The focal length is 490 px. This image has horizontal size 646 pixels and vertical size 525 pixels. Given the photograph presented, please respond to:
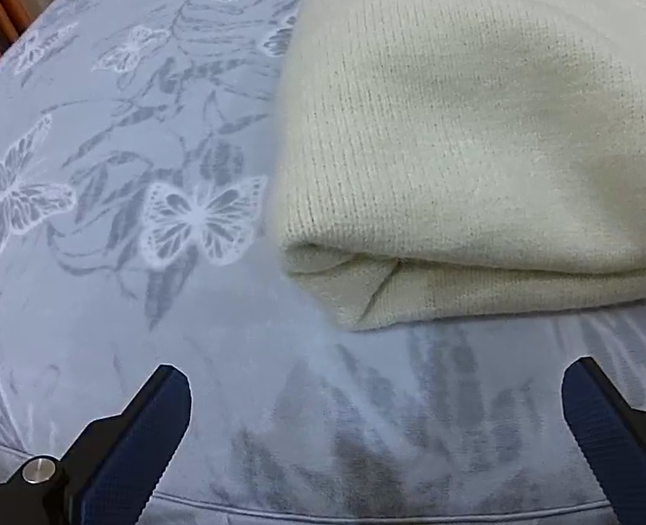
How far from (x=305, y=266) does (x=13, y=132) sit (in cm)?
32.3

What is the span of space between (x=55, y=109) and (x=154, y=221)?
186mm

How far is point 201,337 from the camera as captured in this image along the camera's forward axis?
195 millimetres

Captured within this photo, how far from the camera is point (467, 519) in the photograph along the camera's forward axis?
5.78 inches

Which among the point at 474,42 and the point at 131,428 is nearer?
the point at 131,428

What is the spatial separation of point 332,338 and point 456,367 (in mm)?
47

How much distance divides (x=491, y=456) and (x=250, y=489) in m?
0.09

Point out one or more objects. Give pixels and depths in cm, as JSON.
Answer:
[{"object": "cream knitted sweater", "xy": [517, 121], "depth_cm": 14.9}, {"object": "blue butterfly-print bed", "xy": [70, 154], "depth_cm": 29.0}]

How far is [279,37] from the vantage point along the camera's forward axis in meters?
0.31

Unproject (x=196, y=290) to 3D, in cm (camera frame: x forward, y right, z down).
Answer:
(20.8, -5.5, 1.2)

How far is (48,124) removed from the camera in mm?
323

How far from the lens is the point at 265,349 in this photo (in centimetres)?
18.6

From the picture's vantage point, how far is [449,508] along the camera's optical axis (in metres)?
0.15

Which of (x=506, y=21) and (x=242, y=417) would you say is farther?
(x=242, y=417)

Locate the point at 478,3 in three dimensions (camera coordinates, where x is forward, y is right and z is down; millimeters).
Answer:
(146, 52, -89)

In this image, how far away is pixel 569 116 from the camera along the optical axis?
0.14 meters

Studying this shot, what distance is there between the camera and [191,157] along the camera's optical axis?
0.26 meters

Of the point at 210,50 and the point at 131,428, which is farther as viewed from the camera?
the point at 210,50
